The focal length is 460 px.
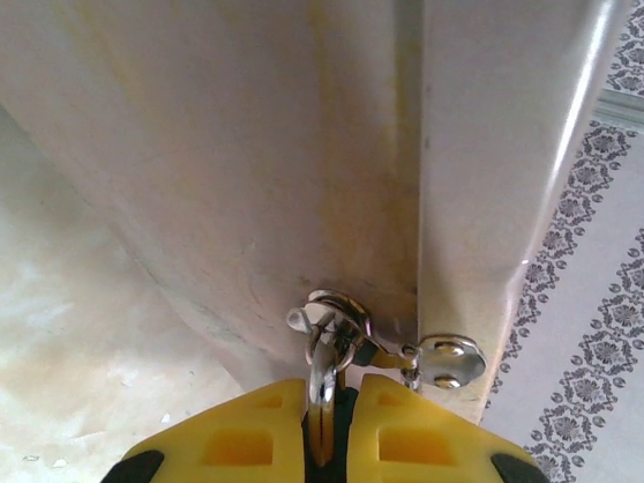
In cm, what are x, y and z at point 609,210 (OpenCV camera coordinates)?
(43.9, -4.7, 68.6)

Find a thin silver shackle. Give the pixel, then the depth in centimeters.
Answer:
(322, 378), 7.6 centimeters

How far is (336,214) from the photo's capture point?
6.8 centimetres

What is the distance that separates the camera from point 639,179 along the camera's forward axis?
0.683 metres

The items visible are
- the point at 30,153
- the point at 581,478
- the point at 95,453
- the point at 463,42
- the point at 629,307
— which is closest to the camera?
the point at 463,42

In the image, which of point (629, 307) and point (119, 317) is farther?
point (629, 307)

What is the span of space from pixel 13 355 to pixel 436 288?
0.511ft

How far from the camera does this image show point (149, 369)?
216mm

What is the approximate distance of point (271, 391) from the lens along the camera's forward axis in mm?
83

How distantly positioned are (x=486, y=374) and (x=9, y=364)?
15.9 centimetres

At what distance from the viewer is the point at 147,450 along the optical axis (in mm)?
64

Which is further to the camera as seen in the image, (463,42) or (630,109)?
(630,109)

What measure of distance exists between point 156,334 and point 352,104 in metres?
0.185

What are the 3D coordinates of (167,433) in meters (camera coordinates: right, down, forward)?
(-0.023, 0.029, 0.069)

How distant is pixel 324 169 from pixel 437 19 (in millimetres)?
25

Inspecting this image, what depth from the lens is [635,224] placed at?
667 millimetres

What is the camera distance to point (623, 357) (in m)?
0.620

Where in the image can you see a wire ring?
(335, 309)

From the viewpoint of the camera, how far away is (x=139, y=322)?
0.648 feet
